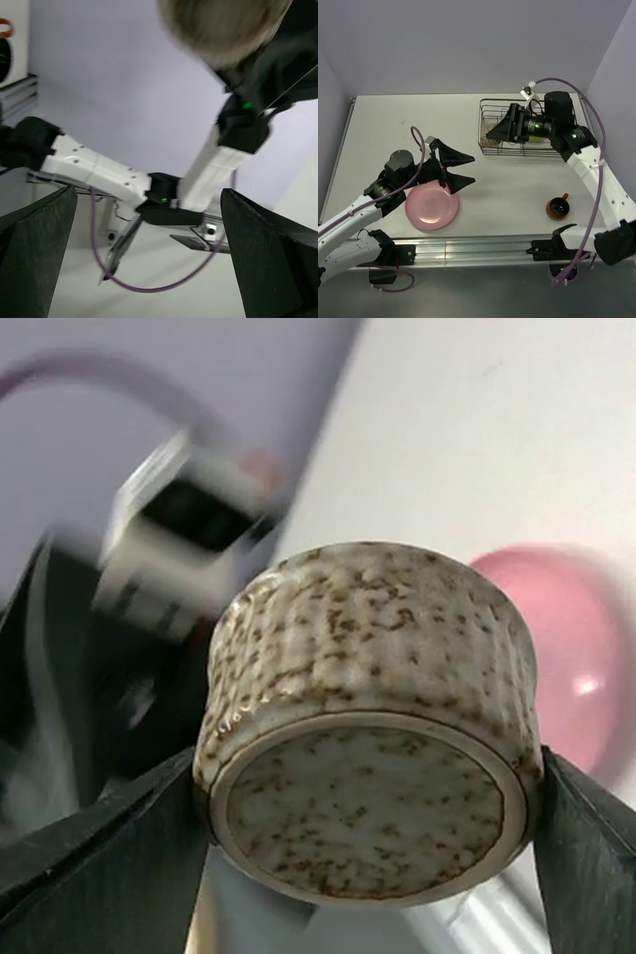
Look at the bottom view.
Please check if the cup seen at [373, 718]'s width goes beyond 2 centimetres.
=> yes
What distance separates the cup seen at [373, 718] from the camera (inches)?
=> 4.4 inches
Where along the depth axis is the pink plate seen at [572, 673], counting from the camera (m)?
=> 0.496 metres
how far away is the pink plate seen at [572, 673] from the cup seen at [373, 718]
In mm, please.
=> 406 millimetres
